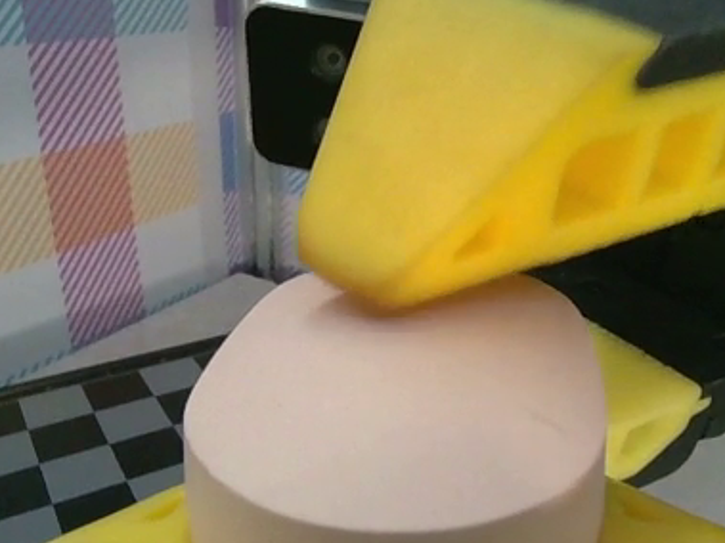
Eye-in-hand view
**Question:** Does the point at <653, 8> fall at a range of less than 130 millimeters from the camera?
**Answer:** yes

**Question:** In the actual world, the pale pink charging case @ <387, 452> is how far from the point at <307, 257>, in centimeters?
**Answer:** approx 3 centimeters

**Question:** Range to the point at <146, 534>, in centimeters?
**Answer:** The camera is 7 centimeters from the point at <146, 534>.

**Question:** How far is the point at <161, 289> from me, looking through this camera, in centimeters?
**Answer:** Somewhere near 78 centimeters.

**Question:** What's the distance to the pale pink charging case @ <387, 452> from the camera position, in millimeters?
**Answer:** Its depth is about 61 millimeters.

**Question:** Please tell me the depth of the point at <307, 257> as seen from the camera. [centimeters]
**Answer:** That's 8 centimeters.

